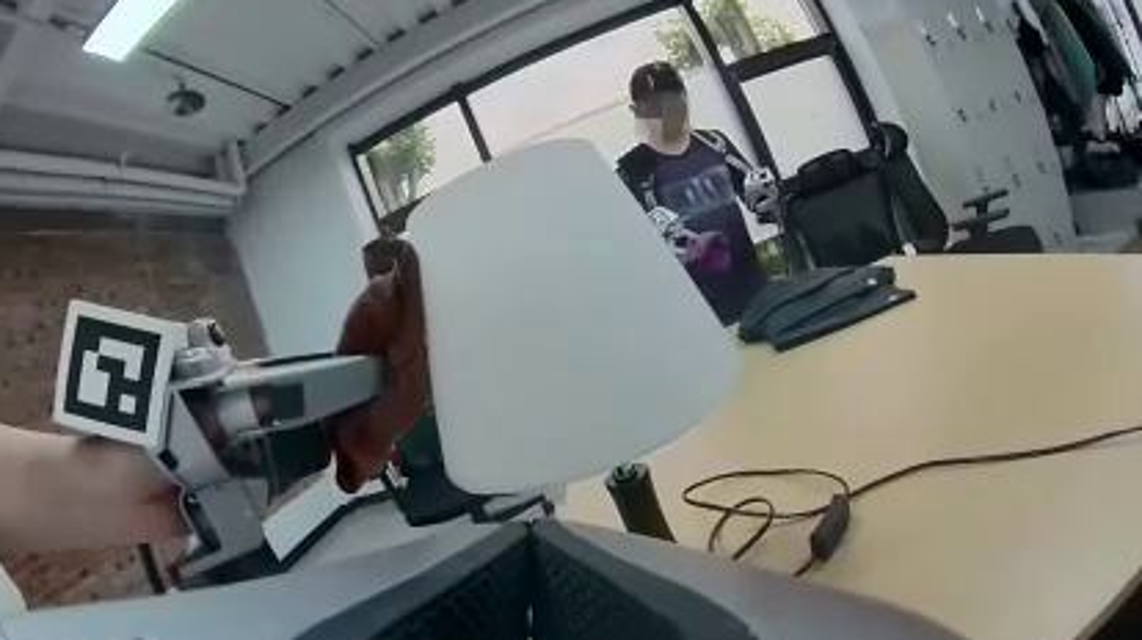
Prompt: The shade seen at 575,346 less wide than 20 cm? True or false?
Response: True.

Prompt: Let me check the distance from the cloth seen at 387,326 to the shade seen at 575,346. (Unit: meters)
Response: 0.122 m.

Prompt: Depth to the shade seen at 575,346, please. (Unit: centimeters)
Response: 20.0 cm.

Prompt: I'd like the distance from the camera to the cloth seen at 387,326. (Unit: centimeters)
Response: 25.1 cm.

